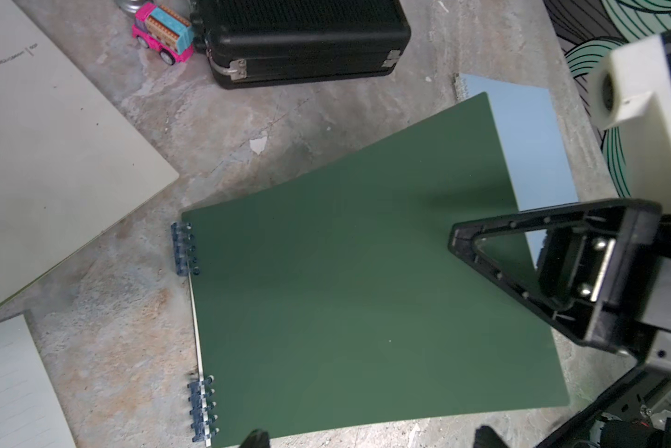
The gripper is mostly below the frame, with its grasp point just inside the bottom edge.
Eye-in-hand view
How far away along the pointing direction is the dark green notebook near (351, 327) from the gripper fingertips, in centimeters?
approx. 11.0 centimeters
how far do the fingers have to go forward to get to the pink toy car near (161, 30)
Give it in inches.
approx. 10.4 inches
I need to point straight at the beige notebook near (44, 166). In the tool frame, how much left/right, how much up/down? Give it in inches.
10.3 inches to the left, 1.5 inches up
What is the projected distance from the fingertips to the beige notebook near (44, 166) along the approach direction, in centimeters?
approx. 19.3 centimeters
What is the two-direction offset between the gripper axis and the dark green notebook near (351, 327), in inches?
0.6 inches to the left, 1.8 inches down
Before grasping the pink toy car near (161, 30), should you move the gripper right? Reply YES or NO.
NO
